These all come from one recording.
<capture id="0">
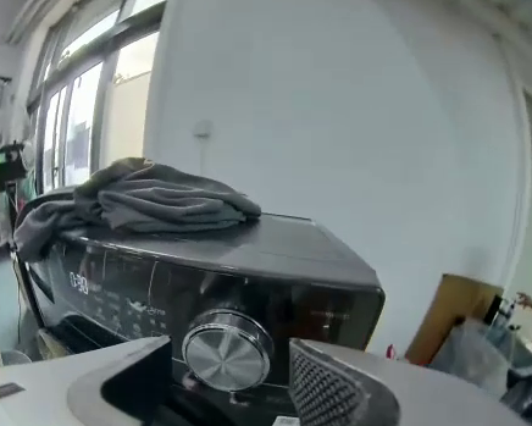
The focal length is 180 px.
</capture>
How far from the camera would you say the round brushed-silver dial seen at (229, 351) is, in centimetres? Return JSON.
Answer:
{"answer_cm": 9.1}
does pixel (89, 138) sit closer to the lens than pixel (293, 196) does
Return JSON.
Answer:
{"answer": false}
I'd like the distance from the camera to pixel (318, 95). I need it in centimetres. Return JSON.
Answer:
{"answer_cm": 77.4}
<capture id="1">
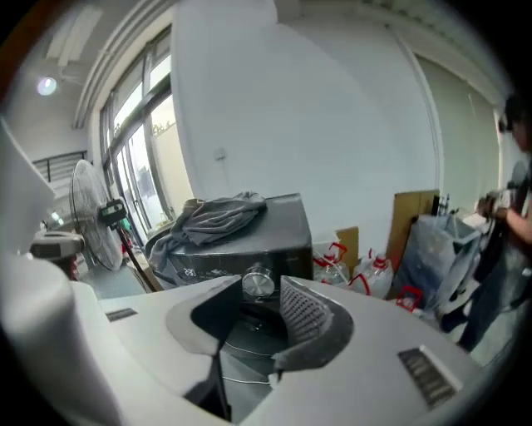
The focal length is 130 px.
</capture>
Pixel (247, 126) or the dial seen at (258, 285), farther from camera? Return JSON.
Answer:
{"answer": "pixel (247, 126)"}
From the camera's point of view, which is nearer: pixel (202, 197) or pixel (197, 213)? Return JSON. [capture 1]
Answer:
{"answer": "pixel (197, 213)"}
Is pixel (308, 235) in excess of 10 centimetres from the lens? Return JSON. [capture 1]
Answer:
{"answer": true}
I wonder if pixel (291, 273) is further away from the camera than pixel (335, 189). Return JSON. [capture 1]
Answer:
{"answer": false}
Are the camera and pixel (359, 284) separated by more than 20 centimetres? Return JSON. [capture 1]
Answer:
{"answer": true}
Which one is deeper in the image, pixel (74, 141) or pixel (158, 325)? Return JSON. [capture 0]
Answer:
{"answer": "pixel (74, 141)"}
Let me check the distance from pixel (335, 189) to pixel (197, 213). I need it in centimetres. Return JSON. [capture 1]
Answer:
{"answer_cm": 84.3}
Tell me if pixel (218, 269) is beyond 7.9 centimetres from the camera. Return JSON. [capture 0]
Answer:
{"answer": true}
